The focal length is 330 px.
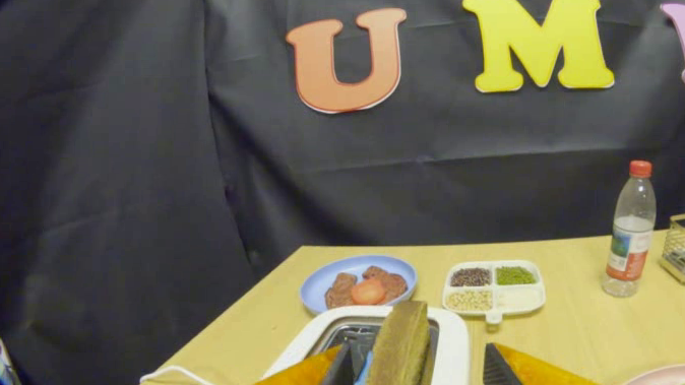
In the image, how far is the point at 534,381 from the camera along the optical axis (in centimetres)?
8.3

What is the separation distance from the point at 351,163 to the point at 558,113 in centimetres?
53.7

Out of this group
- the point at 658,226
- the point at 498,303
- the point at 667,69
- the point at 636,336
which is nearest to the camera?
the point at 636,336

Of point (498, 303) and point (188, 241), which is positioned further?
point (188, 241)

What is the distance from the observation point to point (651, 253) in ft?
1.330

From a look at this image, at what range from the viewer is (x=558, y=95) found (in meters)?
0.627

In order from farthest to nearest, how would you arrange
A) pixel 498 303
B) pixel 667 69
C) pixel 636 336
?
pixel 667 69 → pixel 498 303 → pixel 636 336

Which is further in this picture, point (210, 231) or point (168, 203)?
point (210, 231)

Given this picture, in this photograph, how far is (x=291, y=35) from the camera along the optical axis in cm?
79.9

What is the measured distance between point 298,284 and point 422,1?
81.9 centimetres

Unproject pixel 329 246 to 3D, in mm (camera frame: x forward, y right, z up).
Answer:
(904, -39, -170)

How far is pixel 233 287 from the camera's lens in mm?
855

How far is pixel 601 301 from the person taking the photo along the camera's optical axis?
13.59 inches

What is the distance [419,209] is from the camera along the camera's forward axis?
2.642ft

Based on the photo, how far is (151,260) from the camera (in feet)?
2.230

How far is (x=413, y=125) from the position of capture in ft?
2.522

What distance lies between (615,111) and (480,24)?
424 millimetres

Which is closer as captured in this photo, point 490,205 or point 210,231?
point 490,205

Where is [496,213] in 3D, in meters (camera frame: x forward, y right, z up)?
(0.742, 0.376, -0.060)

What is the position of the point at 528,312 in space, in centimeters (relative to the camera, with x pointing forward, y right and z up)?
(37.6, 25.2, -19.7)

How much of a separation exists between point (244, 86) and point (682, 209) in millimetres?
1281

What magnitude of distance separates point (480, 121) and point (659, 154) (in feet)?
1.673

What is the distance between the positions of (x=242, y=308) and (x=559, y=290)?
0.557m
